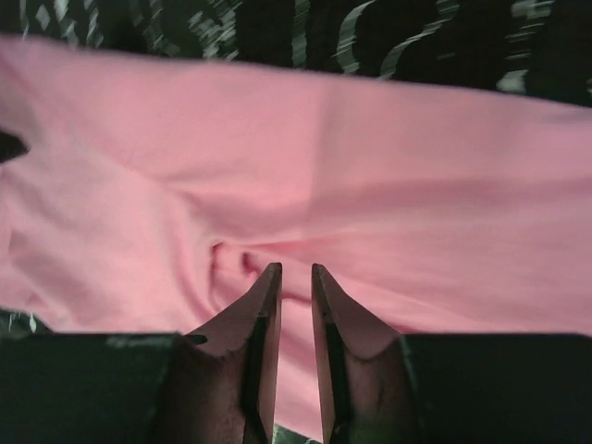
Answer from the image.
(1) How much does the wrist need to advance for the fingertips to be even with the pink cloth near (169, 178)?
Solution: approx. 79 millimeters
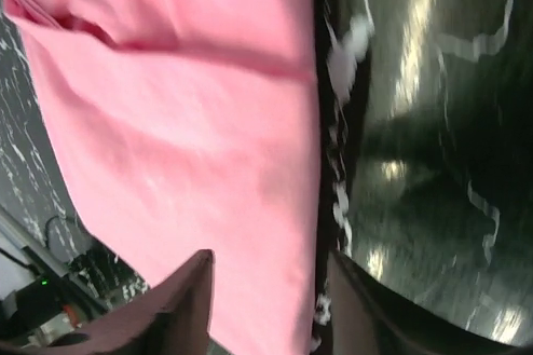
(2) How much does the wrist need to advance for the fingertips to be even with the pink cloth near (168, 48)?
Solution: approx. 77 millimeters
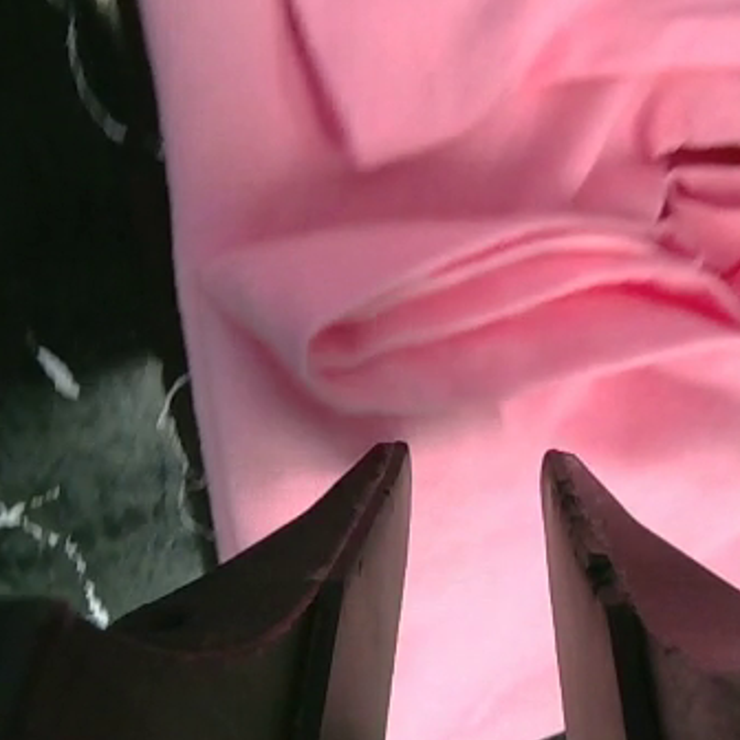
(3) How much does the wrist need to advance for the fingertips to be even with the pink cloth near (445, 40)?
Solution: approx. 47 millimeters
